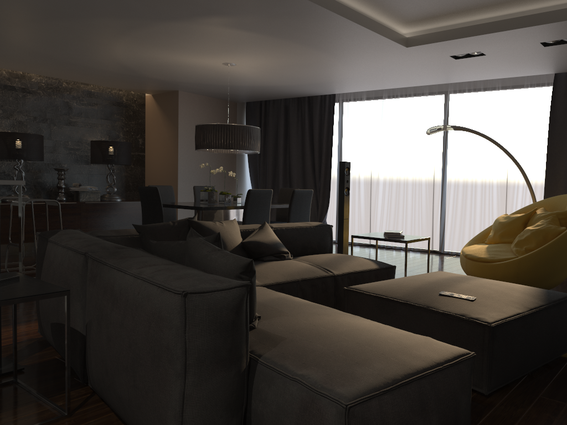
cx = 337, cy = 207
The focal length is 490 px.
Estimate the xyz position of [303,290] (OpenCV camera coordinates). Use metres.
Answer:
(-0.23, 0.57, 3.32)

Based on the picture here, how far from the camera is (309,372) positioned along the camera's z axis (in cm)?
168

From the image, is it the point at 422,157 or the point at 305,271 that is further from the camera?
the point at 422,157

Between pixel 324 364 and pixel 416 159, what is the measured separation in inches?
245

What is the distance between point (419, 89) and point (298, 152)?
7.95ft

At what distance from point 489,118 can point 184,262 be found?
5.78 metres

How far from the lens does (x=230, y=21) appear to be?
4455 millimetres

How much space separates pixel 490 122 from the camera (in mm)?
7086

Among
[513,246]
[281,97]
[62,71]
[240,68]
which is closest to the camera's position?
[513,246]

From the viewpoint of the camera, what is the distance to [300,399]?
1.62 meters

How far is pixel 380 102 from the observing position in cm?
799

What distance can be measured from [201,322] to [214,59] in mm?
4852

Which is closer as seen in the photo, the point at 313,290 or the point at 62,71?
the point at 313,290

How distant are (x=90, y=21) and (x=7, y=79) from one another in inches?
129

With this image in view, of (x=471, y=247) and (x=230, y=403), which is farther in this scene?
(x=471, y=247)

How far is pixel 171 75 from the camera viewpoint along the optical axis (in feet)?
22.4

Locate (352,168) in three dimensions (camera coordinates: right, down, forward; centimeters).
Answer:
(27, -67, 833)

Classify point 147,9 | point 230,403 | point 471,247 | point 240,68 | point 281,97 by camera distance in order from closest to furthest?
point 230,403 < point 147,9 < point 471,247 < point 240,68 < point 281,97

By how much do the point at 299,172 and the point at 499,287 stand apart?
6061 millimetres

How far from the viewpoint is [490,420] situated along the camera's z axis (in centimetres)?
218

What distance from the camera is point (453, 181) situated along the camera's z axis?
7.40m

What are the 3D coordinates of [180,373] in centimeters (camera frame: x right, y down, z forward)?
(-52, 56, 163)

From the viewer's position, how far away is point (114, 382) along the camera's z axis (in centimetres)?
194
